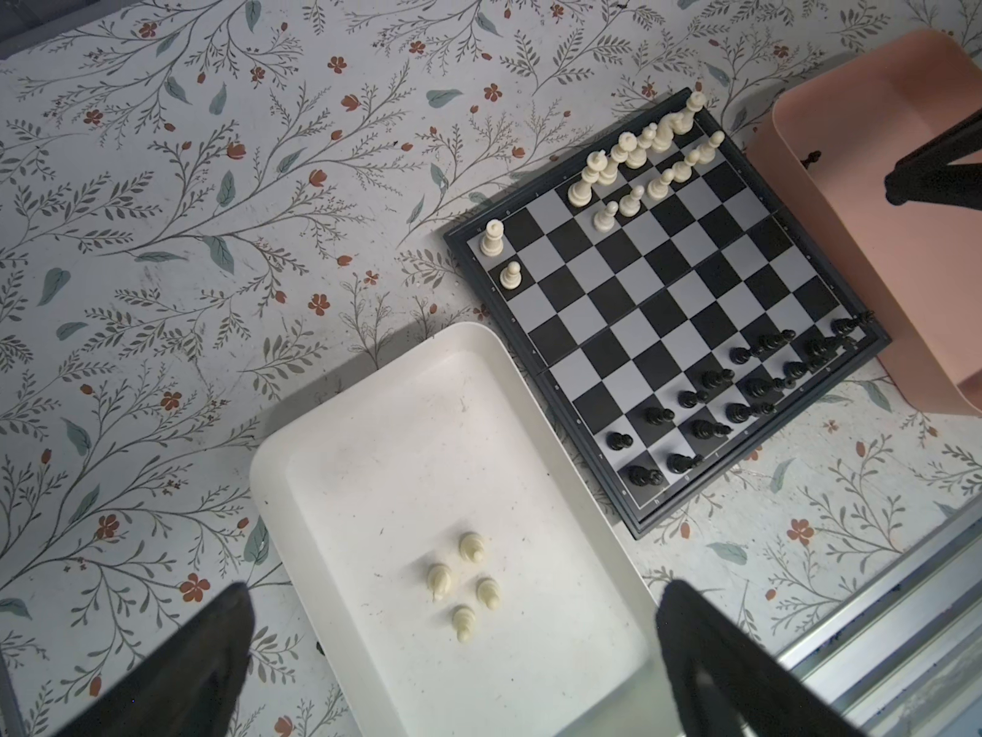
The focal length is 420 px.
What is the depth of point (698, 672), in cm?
8.0
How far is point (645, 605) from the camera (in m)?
0.271
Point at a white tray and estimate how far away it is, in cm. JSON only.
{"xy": [432, 454], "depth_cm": 30.5}
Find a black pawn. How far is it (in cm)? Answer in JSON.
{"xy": [657, 416], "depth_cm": 29.4}
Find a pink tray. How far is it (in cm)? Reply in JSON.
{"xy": [943, 267], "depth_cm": 34.5}
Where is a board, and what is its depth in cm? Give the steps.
Position in the image: (633, 305)
Edges: (554, 167), (763, 440)
Size in pixels = √((763 - 554)² + (440 - 167)²) = 344 px
Actual size ≈ 24.8 cm
Distance = focal length × actual size / size in pixels = 420 × 24.8 / 344 = 30.3 cm
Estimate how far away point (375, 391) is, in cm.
29.9
